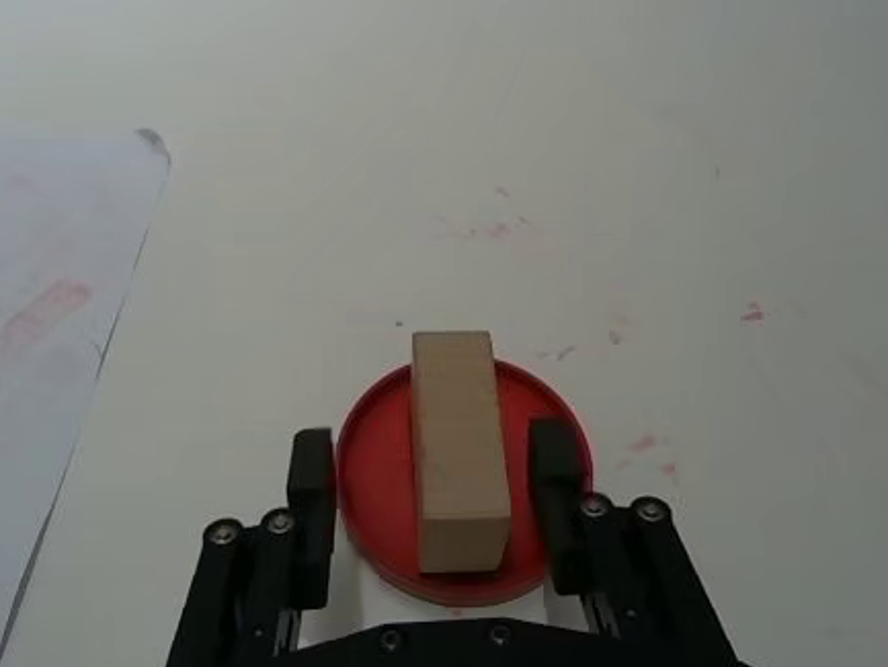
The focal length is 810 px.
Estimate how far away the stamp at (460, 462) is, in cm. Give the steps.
Real size ≈ 5.0 cm
Edge pixels: (453, 331), (467, 571)
Apparent size = √((467 − 453)² + (571 − 331)²) = 240 px
Distance = focal length × real size / apparent size = 810 × 5.0 / 240 = 16.9 cm
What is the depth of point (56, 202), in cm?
27.4
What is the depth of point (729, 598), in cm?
18.5
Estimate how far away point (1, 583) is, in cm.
19.3
